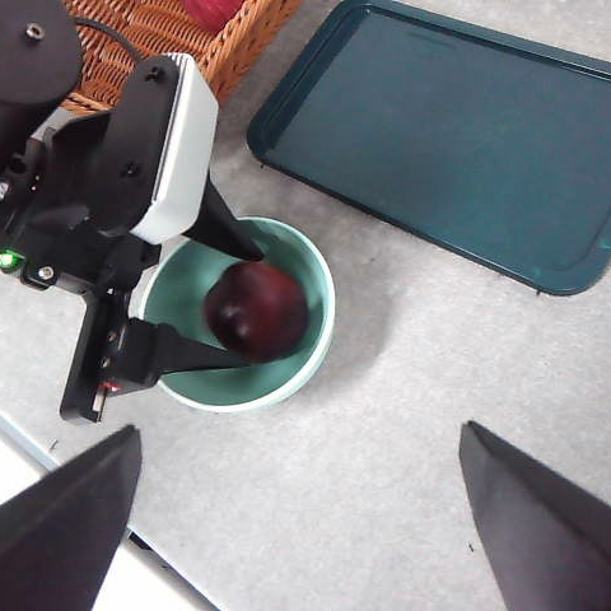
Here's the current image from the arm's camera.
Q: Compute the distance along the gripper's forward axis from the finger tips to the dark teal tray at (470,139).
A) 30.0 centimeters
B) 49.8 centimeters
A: A
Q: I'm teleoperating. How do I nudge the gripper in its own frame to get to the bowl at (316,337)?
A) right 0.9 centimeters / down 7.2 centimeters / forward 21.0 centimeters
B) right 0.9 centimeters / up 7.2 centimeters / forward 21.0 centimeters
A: A
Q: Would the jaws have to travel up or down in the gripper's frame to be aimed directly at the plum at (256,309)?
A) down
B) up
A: A
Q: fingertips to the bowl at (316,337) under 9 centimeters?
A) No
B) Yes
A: A
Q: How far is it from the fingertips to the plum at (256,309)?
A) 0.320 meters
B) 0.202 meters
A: B
